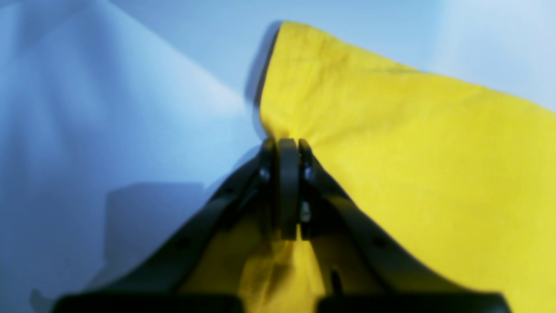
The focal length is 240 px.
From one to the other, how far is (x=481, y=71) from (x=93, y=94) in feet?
0.752

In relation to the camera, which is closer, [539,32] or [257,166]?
[257,166]

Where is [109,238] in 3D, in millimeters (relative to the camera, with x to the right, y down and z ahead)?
(-90, 41, 121)

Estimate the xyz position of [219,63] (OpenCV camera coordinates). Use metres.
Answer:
(-0.037, -0.056, 0.138)

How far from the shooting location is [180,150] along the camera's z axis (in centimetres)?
13.0

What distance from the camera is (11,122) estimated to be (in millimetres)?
130

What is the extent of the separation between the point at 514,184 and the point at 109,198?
0.725 feet

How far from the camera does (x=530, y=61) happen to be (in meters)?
0.142

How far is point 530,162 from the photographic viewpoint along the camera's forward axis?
0.131 metres

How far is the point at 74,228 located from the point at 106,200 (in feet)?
0.068

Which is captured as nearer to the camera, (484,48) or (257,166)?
(257,166)

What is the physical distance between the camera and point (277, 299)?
0.111 metres

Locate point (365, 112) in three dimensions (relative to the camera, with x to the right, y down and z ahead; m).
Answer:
(0.047, -0.026, 0.135)

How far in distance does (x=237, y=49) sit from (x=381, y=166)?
107 millimetres

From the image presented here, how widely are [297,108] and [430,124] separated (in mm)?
77

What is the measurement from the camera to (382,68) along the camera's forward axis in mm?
138

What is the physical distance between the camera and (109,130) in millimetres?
131

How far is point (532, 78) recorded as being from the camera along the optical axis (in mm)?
141

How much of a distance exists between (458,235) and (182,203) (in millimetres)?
149

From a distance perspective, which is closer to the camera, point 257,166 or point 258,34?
point 257,166

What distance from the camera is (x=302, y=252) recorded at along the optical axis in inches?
4.48
